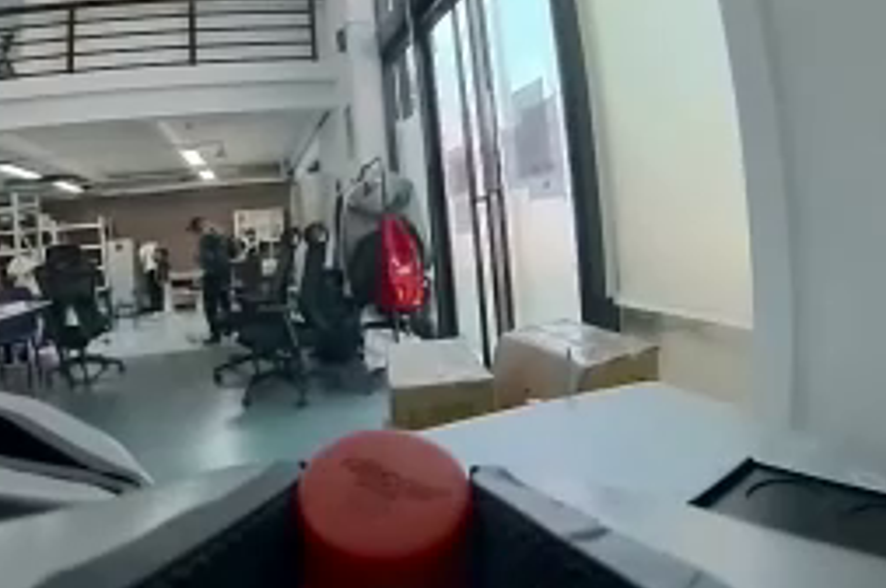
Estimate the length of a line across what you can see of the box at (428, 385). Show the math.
True size ~ 27.7 cm
Opposite edges: (390, 385), (492, 385)
Size in pixels = 492 - 390 = 102 px
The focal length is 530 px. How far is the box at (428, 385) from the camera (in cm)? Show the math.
Distance = focal length * true size / size in pixels = 530 * 27.7 / 102 = 143.9 cm
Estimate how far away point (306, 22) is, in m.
5.381
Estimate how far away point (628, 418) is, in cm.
87.4
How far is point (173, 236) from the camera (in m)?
5.945
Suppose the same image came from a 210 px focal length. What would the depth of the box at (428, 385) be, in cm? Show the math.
Distance = focal length * true size / size in pixels = 210 * 27.7 / 102 = 57.0 cm
